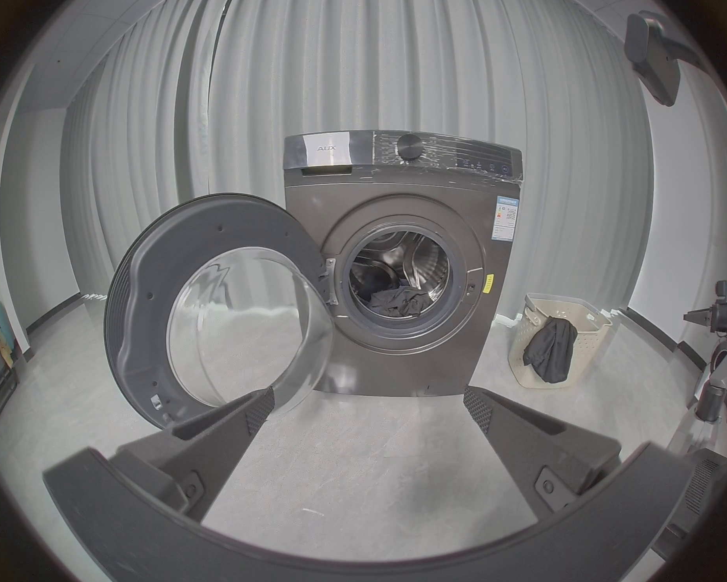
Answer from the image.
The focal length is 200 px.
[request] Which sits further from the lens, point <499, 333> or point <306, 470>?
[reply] point <499, 333>
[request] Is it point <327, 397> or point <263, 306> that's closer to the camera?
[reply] point <263, 306>
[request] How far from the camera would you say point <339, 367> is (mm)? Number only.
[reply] 663
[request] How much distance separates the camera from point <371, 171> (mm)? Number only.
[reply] 414
